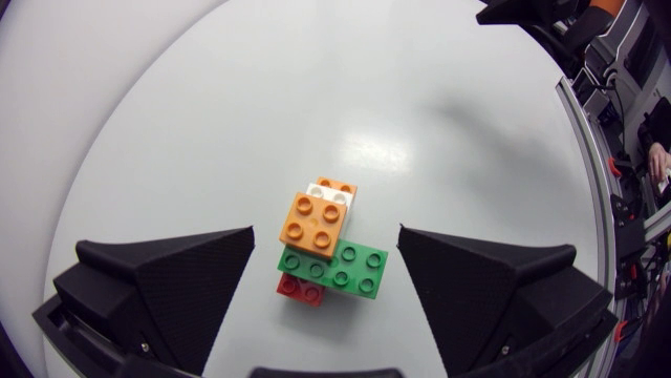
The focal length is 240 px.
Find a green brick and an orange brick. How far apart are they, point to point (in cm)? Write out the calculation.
Green brick: at (350, 273), depth ≈ 13.4 cm
Orange brick: at (312, 225), depth ≈ 13.1 cm
Offset in the image plane ≈ 3.8 cm
Depth offset = 13.4 − 13.1 = 0.3 cm
Straight-line distance = √(offset in the image plane² + depth offset²) = √(3.8² + 0.3²) = 3.8 cm
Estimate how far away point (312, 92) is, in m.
0.288
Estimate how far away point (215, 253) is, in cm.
7.4
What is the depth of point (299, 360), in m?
0.150
